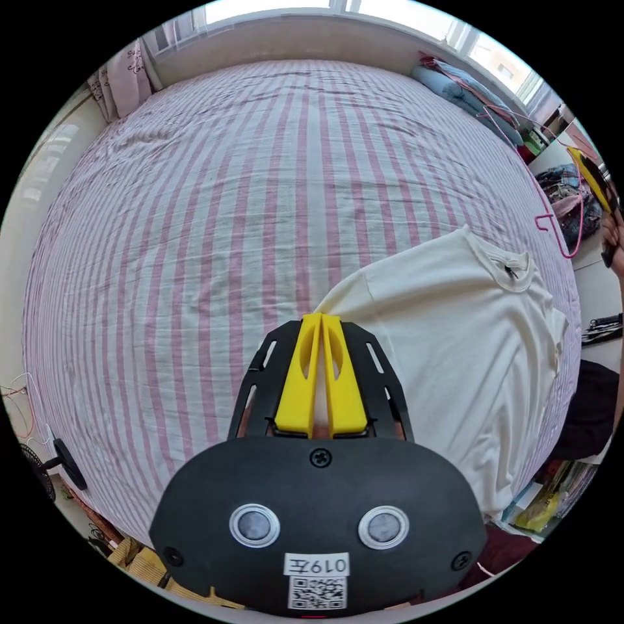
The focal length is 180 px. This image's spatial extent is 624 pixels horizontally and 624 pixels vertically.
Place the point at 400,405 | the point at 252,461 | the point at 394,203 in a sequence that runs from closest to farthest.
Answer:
the point at 252,461 < the point at 400,405 < the point at 394,203

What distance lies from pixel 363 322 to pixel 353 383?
83 millimetres

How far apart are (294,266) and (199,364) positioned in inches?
4.80

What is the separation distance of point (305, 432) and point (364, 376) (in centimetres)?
3.5

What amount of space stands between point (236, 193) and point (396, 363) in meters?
0.231

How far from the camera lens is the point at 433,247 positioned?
0.163 meters

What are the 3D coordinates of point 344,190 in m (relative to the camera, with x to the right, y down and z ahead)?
(0.032, -0.133, 0.168)

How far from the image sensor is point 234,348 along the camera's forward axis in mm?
144

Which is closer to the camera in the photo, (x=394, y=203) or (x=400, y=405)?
(x=400, y=405)

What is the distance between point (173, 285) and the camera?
14.5 cm

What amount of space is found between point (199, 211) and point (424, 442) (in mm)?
333

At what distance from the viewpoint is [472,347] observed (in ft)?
0.486

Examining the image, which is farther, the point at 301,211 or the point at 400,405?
the point at 301,211

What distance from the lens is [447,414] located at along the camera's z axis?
140 mm

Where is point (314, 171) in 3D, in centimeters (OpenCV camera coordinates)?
(0.0, -16.0, 16.8)

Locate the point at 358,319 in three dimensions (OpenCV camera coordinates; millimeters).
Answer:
(37, 3, 150)

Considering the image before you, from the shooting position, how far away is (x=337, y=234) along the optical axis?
16.2cm

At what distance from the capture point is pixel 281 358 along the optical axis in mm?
88

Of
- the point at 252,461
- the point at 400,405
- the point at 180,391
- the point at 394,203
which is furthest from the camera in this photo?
the point at 394,203

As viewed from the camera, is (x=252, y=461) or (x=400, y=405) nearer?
(x=252, y=461)

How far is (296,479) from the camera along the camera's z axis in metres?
0.040

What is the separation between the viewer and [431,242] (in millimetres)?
164
